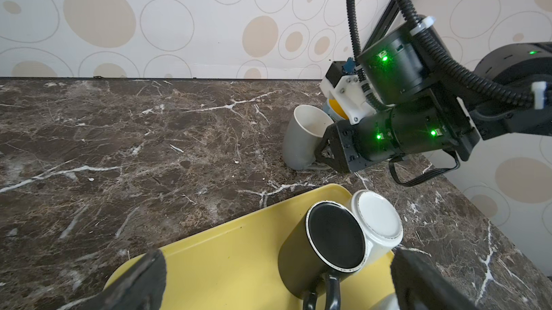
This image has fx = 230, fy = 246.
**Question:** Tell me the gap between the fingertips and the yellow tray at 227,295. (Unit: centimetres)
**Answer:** 22.8 cm in a straight line.

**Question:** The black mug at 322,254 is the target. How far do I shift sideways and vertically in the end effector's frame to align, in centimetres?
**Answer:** It's 4.7 cm right and 12.8 cm down in the gripper's frame.

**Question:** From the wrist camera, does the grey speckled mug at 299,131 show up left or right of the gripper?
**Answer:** Right, that's it.

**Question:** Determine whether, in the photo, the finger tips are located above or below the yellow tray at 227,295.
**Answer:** The finger tips appear above the yellow tray at 227,295 in the photo.

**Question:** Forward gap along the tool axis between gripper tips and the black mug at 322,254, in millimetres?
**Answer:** Approximately 101 mm.

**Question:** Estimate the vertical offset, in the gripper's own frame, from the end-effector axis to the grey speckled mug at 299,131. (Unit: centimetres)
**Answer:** It's 8.2 cm down.

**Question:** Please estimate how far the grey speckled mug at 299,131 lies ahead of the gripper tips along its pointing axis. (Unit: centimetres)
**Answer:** 28.5 cm from the fingertips.

